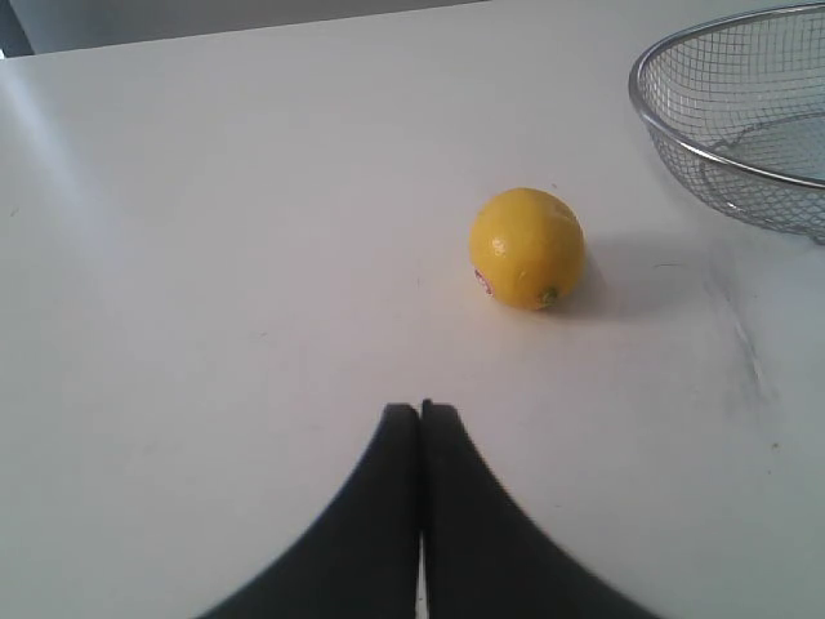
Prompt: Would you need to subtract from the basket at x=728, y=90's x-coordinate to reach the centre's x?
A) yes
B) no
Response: A)

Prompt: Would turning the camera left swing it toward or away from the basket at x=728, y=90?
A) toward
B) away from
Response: B)

